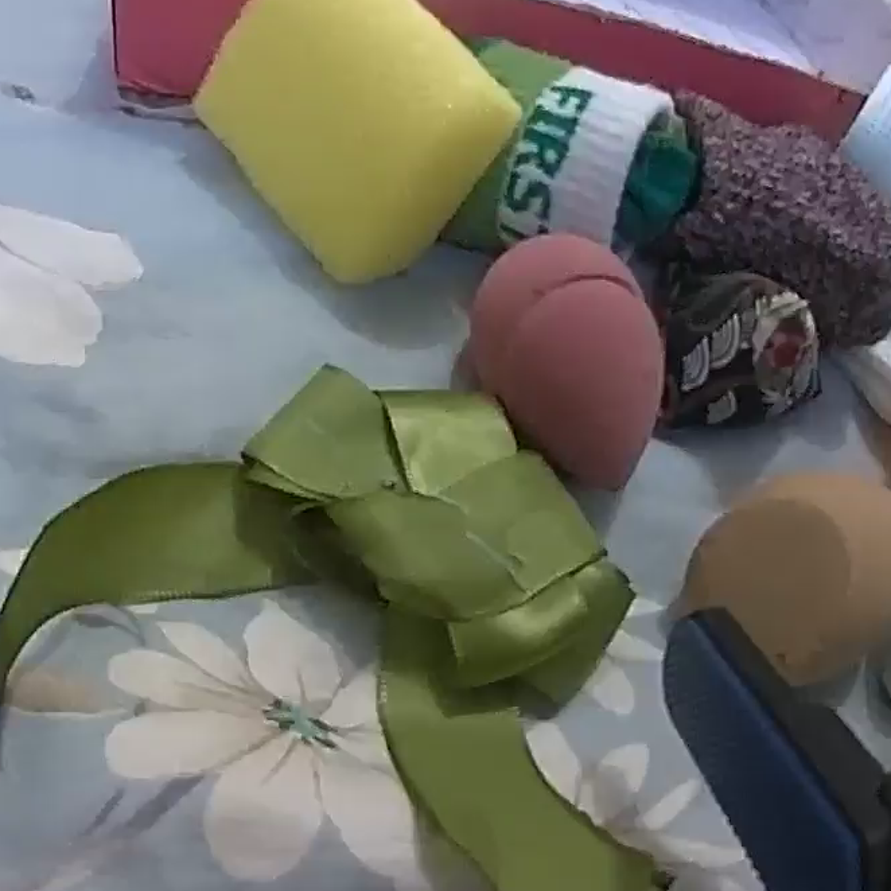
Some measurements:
To touch the pink egg sponge seen at column 563, row 329 and then the yellow sponge seen at column 353, row 111, should the gripper travel to the left or right? Answer: Left.
If this picture were rotated 180 degrees, would the pink egg sponge seen at column 563, row 329 end up to the left or right of the yellow sponge seen at column 353, row 111? Answer: Left.
